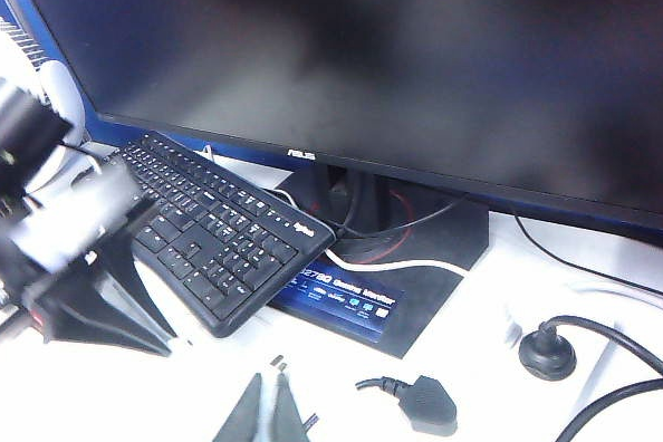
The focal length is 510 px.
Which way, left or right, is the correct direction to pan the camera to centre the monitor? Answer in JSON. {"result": "right"}
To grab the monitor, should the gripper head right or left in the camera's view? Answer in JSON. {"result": "right"}
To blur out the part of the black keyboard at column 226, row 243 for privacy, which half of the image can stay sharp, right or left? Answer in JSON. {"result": "right"}
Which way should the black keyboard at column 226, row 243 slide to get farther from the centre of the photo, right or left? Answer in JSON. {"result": "left"}
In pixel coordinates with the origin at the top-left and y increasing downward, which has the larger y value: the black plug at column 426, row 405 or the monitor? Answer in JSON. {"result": "the black plug"}
